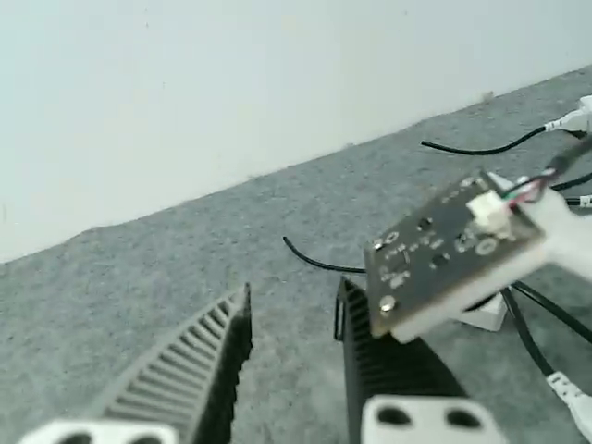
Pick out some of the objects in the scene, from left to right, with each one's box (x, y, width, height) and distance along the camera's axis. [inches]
white power strip: [455, 292, 52, 40]; 9.9 in
black cable: [501, 288, 54, 89]; 9.2 in
black cable: [512, 281, 80, 63]; 9.3 in
white plug: [545, 95, 47, 37]; 16.3 in
white plug: [547, 372, 45, 71]; 8.2 in
black cable: [551, 173, 41, 18]; 14.2 in
white plug: [578, 195, 14, 13]; 12.7 in

